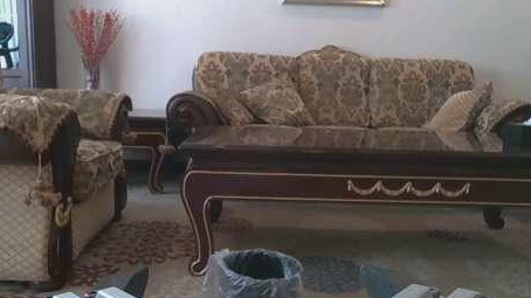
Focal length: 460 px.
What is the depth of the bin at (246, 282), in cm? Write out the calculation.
Physical span: about 25.0 cm
Edges: (205, 284), (302, 280)
Span in pixels = sqrt((302 - 205)^2 + (284 - 280)^2) = 97 px
Distance = focal length * physical span / span in pixels = 460 * 25.0 / 97 = 118.6 cm
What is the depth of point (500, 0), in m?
3.57
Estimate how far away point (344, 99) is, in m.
3.40
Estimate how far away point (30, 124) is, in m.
1.34
